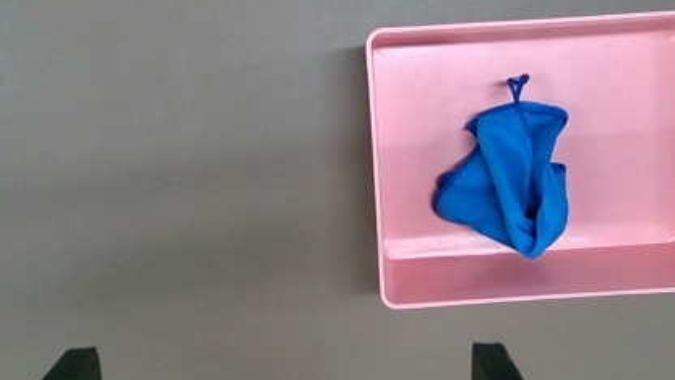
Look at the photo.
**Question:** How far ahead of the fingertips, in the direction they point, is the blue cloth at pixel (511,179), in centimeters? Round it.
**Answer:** About 41 cm, forward only.

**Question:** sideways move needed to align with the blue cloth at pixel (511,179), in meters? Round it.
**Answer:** Best guess: 0.18 m to the right.

